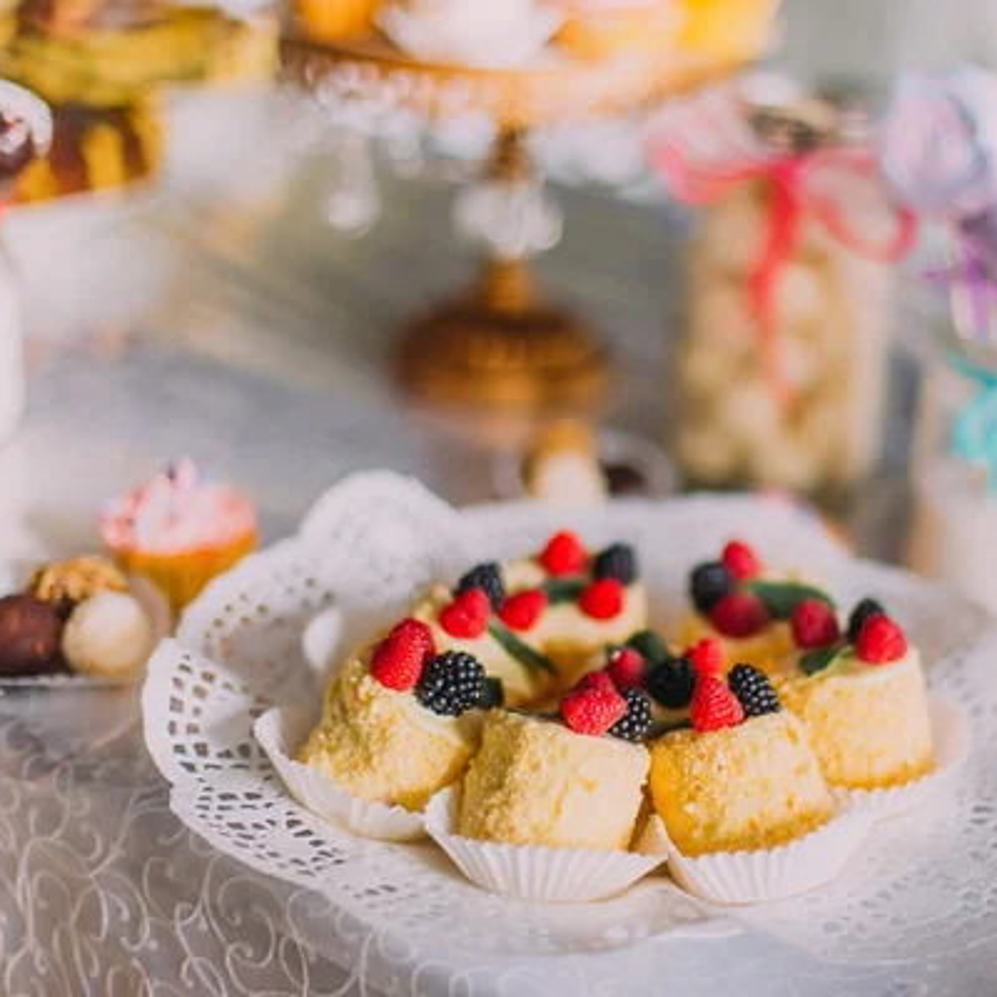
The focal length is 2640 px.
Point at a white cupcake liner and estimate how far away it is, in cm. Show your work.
Pixel: (534, 861)
Opposite edges: (427, 833), (634, 883)
Apparent size = √((634 − 427)² + (883 − 833)²) = 213 px
Actual size ≈ 6.2 cm
Depth = focal length × actual size / apparent size = 2640 × 6.2 / 213 = 76.8 cm
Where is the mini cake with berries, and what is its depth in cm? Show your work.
Pixel: (542, 614)
Opposite edges: (439, 639), (644, 589)
Apparent size = √((644 − 439)² + (639 − 589)²) = 211 px
Actual size ≈ 6.9 cm
Depth = focal length × actual size / apparent size = 2640 × 6.9 / 211 = 86.3 cm
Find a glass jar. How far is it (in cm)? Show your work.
Pixel: (781, 365)
Opposite edges: (766, 180), (788, 489)
Apparent size = √((788 − 766)² + (489 − 180)²) = 310 px
Actual size ≈ 12.7 cm
Depth = focal length × actual size / apparent size = 2640 × 12.7 / 310 = 108.2 cm
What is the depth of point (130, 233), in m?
1.29
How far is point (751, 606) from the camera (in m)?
0.87
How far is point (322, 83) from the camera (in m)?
1.04
